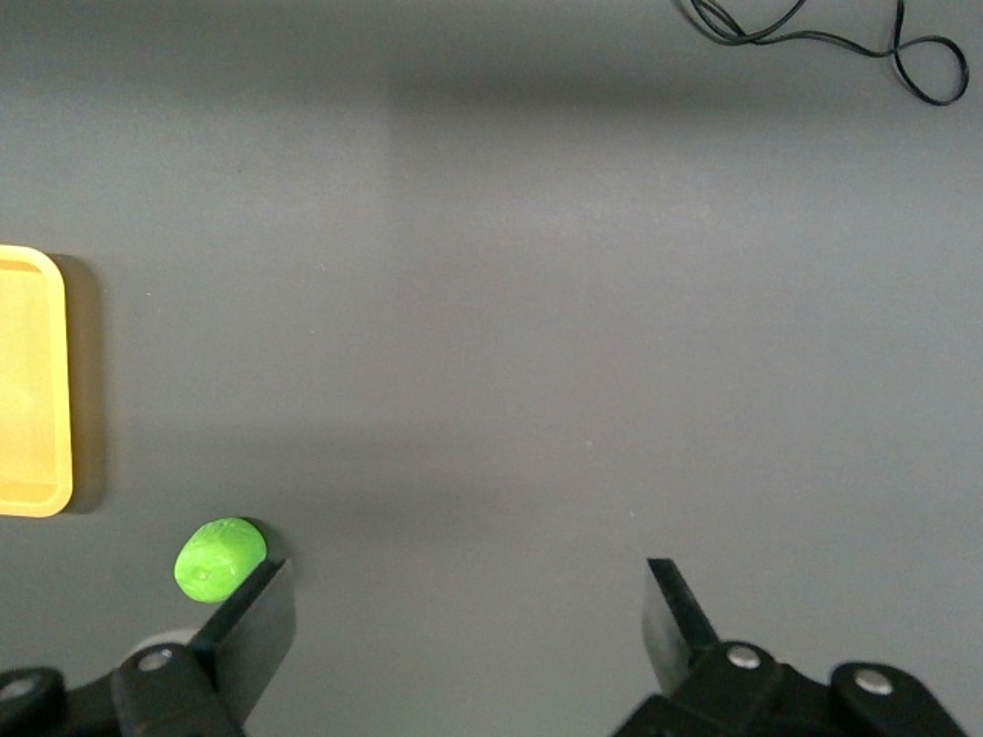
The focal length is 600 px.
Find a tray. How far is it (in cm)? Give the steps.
Position in the image: (31, 384)
Opposite edges: (36, 251), (36, 516)
Size in the image = 516 - 251 = 265 px
Physical size ≈ 26.4 cm
Distance from the camera = focal length · physical size / size in the image = 600 · 26.4 / 265 = 59.8 cm
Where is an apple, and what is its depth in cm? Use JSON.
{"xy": [220, 555], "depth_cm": 55.7}
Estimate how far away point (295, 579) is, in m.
0.623
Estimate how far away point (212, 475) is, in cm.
60.7
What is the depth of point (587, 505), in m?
0.602
